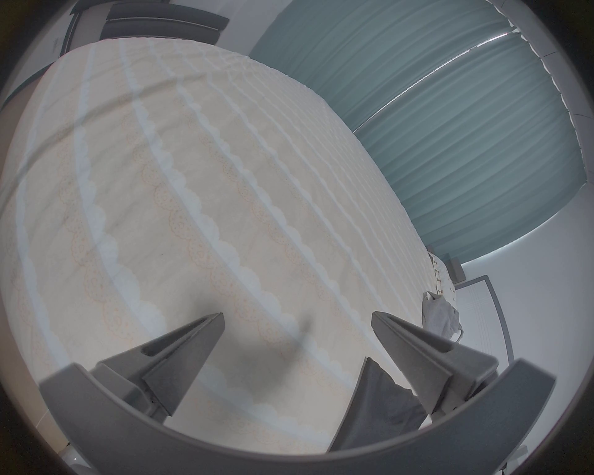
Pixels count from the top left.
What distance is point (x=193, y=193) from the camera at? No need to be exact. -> 5 inches.
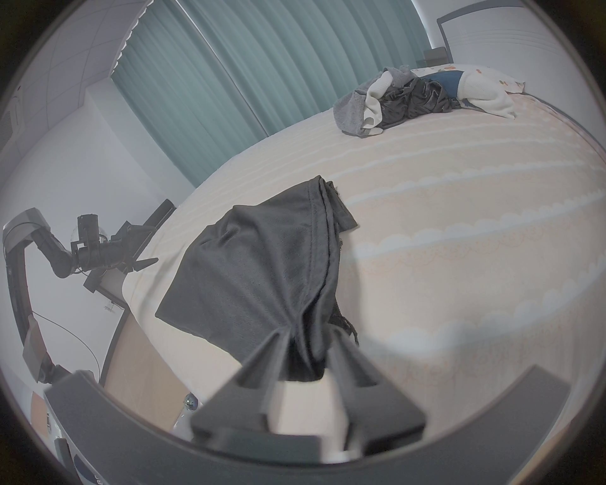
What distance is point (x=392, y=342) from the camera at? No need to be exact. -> 3 inches.
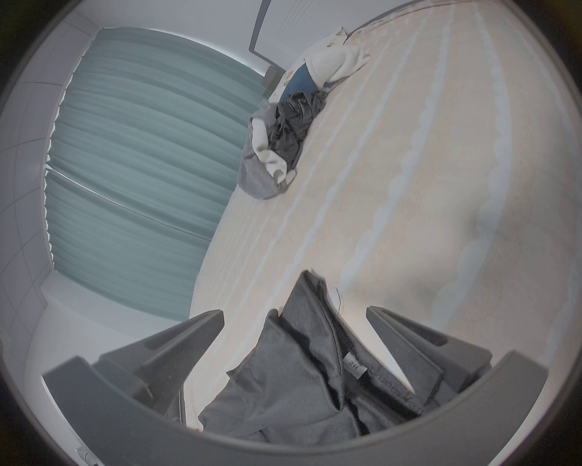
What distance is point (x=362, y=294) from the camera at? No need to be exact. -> 4 inches.
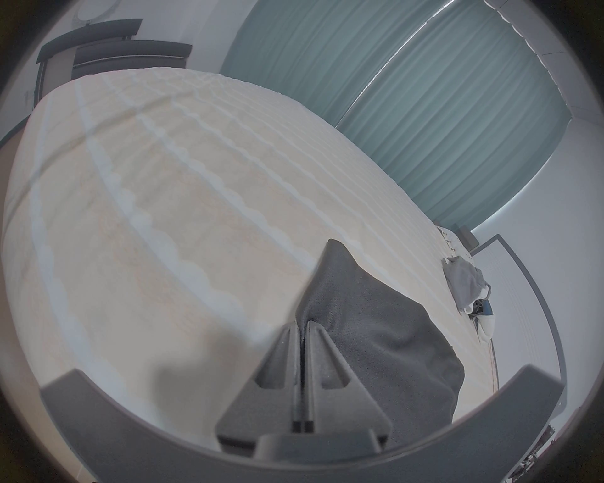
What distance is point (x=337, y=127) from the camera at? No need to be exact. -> 50 inches.
